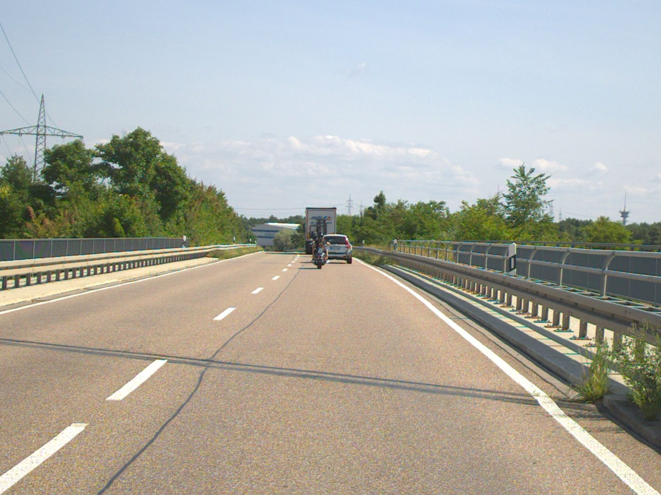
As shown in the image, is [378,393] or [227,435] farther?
[378,393]

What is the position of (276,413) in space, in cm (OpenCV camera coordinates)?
(-46, 142, 1370)

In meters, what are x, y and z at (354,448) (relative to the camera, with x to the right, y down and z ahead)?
(0.17, 1.45, 11.61)

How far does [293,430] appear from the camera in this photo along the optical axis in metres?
12.7

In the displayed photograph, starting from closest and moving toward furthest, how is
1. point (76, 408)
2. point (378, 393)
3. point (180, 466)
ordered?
point (180, 466)
point (76, 408)
point (378, 393)

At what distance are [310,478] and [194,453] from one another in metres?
1.39

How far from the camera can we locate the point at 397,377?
16.9 metres

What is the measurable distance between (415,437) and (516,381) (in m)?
4.45

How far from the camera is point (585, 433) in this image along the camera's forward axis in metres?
12.5

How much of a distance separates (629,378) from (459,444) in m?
1.81

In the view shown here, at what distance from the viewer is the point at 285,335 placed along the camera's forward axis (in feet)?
77.0

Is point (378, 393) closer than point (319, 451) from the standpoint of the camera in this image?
No

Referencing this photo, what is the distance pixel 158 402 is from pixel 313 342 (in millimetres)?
7695

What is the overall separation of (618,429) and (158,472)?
4247mm

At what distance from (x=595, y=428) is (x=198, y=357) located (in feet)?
23.9

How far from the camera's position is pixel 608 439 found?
12.2 m

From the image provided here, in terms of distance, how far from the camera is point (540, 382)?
1645 centimetres

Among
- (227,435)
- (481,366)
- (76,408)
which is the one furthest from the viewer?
(481,366)

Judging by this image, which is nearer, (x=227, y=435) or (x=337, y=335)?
(x=227, y=435)

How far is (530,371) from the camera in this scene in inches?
705

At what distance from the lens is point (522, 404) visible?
566 inches

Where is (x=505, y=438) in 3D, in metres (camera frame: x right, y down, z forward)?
(1.32, 1.44, 12.06)

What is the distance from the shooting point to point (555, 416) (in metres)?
13.6
